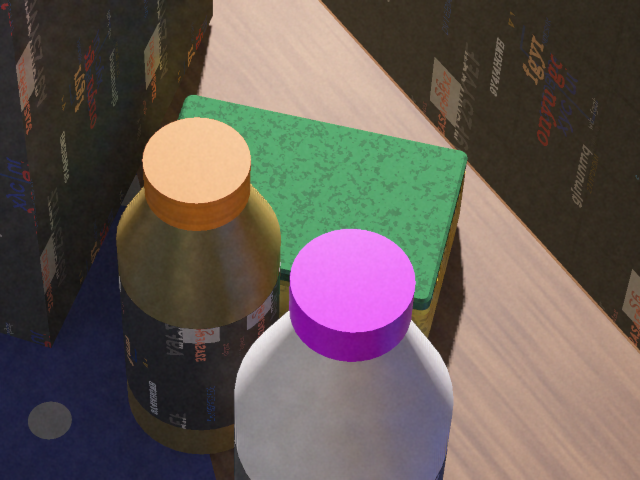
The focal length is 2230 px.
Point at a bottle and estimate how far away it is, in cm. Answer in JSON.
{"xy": [194, 282], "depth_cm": 63.2}
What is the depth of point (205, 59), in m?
0.802
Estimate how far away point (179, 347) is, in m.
0.655
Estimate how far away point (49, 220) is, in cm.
68.2
